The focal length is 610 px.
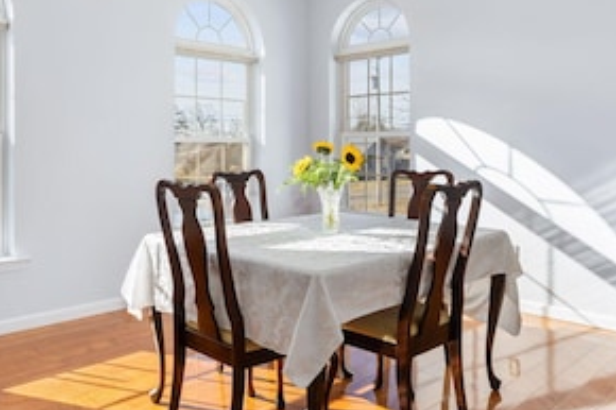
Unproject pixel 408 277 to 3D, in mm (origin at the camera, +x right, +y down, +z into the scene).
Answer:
(365, 260, 2323)

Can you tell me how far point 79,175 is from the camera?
399cm

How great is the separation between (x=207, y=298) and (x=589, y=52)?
3.01 m

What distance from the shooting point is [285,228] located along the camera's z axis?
3.04 metres

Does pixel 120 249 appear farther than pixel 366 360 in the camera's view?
Yes

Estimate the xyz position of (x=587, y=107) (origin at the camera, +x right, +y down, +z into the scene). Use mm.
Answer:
(1755, -632, 3978)

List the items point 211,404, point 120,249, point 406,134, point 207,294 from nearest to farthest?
point 207,294 → point 211,404 → point 120,249 → point 406,134

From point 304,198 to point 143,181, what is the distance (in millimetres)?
1752

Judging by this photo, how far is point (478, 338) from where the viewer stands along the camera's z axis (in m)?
3.88

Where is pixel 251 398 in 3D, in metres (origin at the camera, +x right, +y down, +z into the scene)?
(-0.27, 0.90, 2.92)

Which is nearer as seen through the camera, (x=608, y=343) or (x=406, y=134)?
(x=608, y=343)

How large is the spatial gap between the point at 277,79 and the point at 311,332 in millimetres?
3625

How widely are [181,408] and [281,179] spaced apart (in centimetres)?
295

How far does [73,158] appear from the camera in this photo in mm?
3950

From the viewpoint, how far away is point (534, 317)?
14.2ft

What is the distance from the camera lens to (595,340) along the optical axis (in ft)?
12.5

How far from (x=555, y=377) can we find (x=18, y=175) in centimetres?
325

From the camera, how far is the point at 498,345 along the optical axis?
3751 millimetres

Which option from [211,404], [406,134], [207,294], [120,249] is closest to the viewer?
[207,294]

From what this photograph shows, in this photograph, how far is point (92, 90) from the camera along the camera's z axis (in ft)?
13.1

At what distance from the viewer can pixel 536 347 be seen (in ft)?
12.2

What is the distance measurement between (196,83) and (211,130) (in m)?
0.40

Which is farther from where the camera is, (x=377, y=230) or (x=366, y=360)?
(x=366, y=360)
